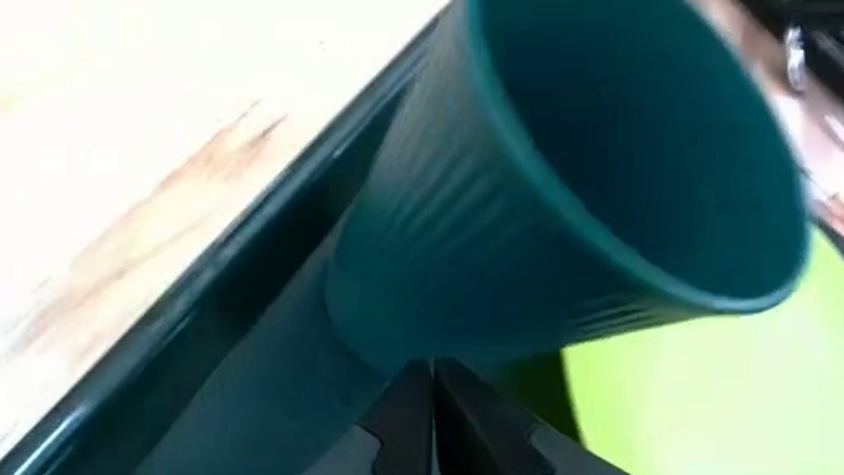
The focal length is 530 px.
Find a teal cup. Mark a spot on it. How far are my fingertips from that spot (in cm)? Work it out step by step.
Where the fingertips would meet: at (431, 381), depth: about 11.0 cm
Teal cup: at (577, 211), depth: about 6.8 cm
Forward = object depth - fingertip depth = 6.8 - 11.0 = -4.2 cm
Right of the fingertips: about 1.5 cm
Down from the fingertips: about -2.9 cm
Straight-line distance = sqrt(forward^2 + right^2 + down^2) = sqrt((-4.2)^2 + 1.5^2 + (-2.9)^2) = 5.3 cm
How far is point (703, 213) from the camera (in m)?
0.113
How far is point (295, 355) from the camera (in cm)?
15.5
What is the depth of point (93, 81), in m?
0.165
